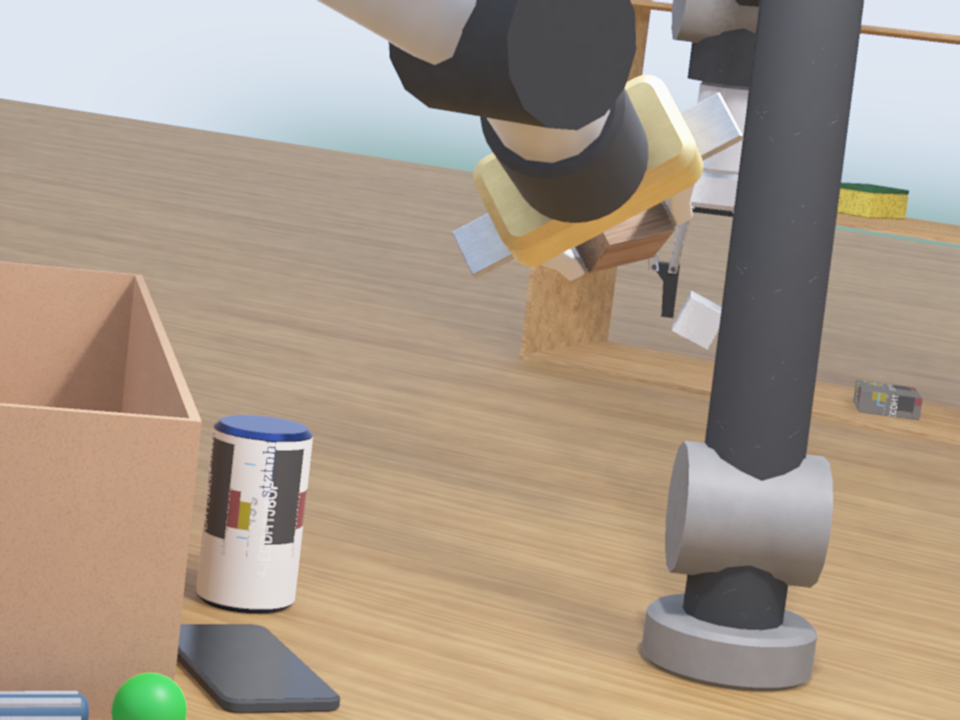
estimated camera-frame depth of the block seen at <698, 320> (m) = 1.73
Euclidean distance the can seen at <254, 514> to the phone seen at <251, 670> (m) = 0.16
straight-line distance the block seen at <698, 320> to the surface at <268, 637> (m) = 0.51
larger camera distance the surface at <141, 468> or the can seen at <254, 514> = can seen at <254, 514>
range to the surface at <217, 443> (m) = 1.44
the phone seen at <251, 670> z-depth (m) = 1.30
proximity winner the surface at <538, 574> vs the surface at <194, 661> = surface at <194, 661>
